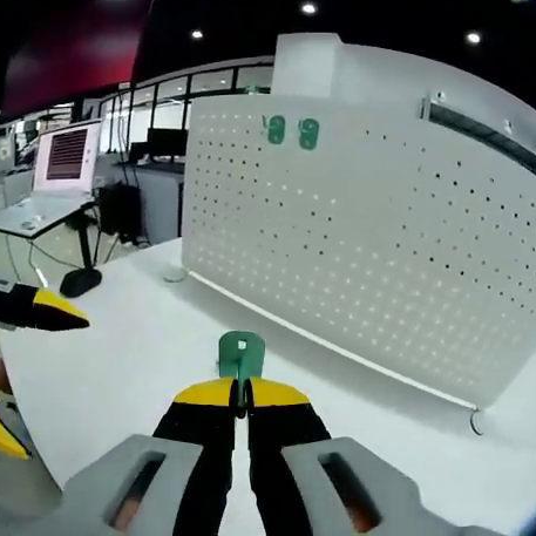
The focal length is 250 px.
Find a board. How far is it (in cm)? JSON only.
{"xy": [391, 243], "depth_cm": 28.1}
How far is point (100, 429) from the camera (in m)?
0.20
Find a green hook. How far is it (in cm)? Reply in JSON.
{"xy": [241, 355], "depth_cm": 13.1}
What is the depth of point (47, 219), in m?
0.47
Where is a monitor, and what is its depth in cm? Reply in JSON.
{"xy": [68, 158], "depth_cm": 58.1}
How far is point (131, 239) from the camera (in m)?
2.40
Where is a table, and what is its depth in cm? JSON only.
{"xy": [133, 348], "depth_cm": 33.2}
